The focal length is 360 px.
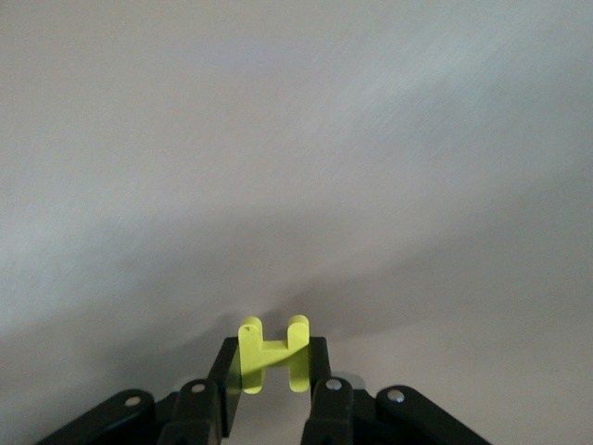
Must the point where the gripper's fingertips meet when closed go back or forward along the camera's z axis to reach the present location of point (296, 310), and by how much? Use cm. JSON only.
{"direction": "forward", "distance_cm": 2.4}

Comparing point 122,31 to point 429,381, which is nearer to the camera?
point 122,31

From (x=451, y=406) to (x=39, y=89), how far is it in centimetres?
26.9

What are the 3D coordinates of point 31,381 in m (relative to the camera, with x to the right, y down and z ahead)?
(-0.146, 0.086, 0.195)

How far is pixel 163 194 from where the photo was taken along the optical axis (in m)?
0.181

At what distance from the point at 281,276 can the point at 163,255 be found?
62 millimetres

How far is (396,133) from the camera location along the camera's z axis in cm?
17.6

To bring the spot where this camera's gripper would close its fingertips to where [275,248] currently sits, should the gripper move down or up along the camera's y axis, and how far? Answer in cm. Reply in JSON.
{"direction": "up", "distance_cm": 4.7}

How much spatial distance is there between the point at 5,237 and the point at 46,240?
0.072ft

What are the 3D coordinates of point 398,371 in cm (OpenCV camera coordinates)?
(5.4, 7.9, 19.2)

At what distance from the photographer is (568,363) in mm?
191

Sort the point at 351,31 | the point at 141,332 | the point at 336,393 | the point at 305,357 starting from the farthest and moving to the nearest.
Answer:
the point at 141,332 → the point at 351,31 → the point at 305,357 → the point at 336,393

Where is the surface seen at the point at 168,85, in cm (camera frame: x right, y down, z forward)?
(-6.4, -6.8, 17.4)

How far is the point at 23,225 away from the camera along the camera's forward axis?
0.184 meters

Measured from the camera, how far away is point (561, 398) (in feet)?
0.635

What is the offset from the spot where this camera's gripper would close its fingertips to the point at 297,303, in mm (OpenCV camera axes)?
(10, -18, 24)

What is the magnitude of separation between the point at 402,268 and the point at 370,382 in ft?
0.213

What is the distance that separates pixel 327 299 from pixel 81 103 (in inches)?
6.23

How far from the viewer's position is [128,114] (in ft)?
0.578

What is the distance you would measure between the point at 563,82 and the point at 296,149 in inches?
5.28

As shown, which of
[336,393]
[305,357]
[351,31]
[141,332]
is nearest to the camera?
[336,393]

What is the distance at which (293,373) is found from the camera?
5.76 inches

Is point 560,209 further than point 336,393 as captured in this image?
Yes

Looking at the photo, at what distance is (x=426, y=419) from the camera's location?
0.097 m

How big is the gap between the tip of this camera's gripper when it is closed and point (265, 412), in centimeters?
5.4

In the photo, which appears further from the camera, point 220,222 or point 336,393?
point 220,222

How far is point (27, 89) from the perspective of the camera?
0.175 m
